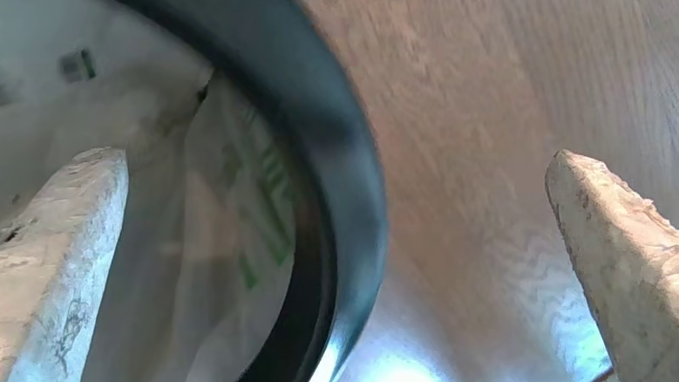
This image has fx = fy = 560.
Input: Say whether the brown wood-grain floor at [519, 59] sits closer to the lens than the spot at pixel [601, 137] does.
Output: yes
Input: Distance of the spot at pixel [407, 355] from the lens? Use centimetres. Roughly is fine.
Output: 76 centimetres
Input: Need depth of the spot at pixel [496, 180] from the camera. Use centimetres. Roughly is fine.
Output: 67 centimetres
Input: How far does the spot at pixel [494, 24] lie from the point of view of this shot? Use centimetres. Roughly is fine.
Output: 55 centimetres
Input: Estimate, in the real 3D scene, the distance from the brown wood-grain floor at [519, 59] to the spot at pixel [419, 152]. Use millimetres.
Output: 135 millimetres
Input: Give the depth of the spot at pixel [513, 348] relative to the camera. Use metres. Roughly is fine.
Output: 0.84 metres
